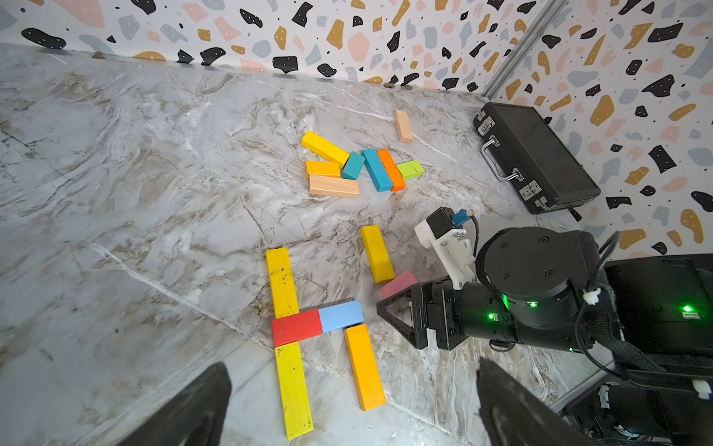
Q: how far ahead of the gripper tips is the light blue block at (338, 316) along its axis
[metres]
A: Roughly 0.189 metres.
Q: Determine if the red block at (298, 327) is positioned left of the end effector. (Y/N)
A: Y.
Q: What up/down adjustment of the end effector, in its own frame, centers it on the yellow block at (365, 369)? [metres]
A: Down by 0.199 metres.
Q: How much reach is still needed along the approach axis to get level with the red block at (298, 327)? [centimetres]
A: Roughly 16.8 centimetres.
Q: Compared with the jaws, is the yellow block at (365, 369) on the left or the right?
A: Right.
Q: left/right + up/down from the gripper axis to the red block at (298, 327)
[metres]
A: Left by 0.067 metres, down by 0.155 metres.
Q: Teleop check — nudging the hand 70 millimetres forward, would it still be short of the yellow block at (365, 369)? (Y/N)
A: Y.
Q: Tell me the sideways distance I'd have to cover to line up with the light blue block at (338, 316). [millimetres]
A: Left by 19 millimetres.
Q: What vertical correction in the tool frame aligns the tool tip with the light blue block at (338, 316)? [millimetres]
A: Down by 158 millimetres.
